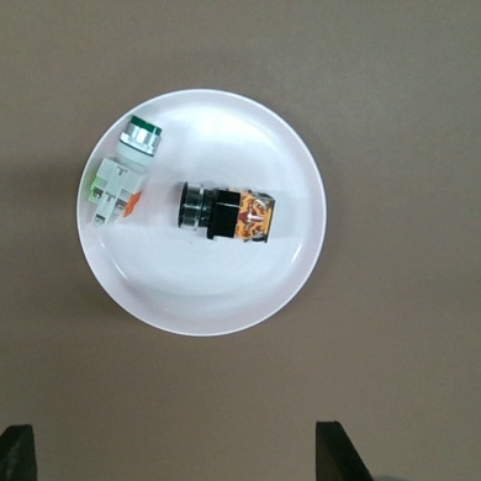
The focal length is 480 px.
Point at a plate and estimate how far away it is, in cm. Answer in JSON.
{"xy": [204, 296], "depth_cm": 38.2}
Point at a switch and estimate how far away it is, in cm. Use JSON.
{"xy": [123, 173], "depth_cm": 32.8}
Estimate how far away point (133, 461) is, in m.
0.425
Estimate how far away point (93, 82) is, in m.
0.348
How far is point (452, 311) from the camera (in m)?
0.379
